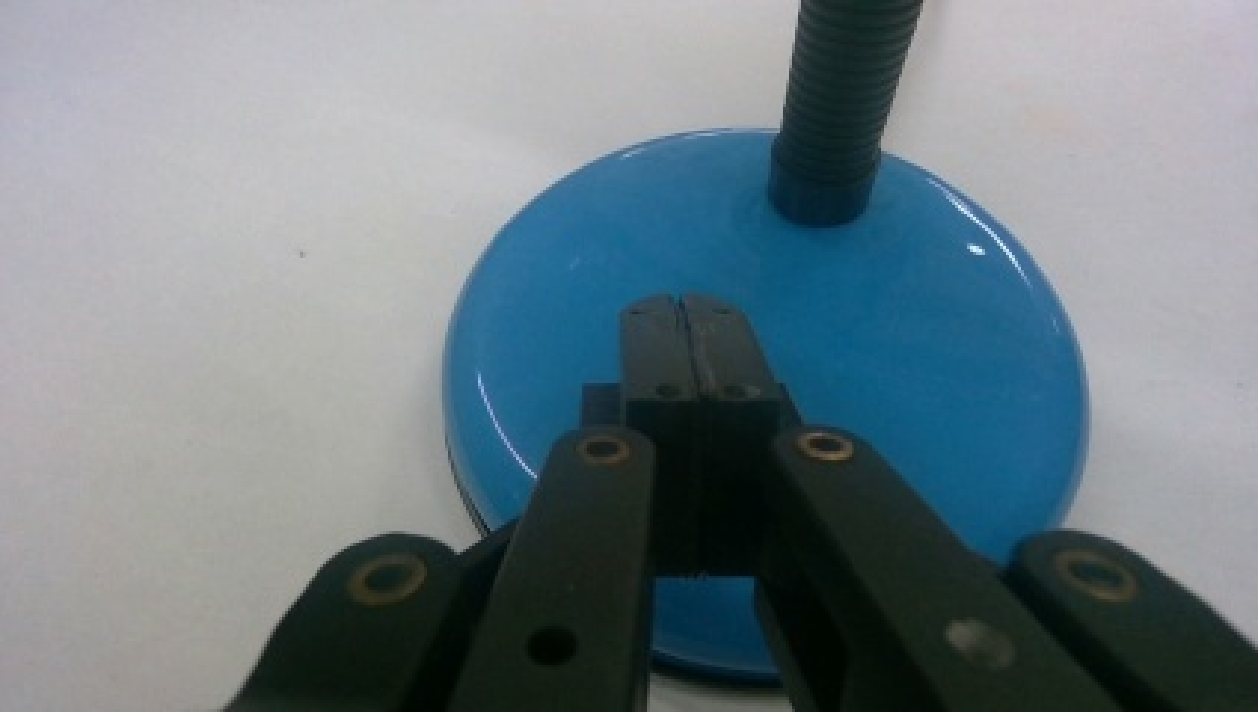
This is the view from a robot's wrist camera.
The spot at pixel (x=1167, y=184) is 0.0 centimetres above the table.
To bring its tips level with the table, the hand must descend 3.5 centimetres.
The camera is 13.2 centimetres above the table.
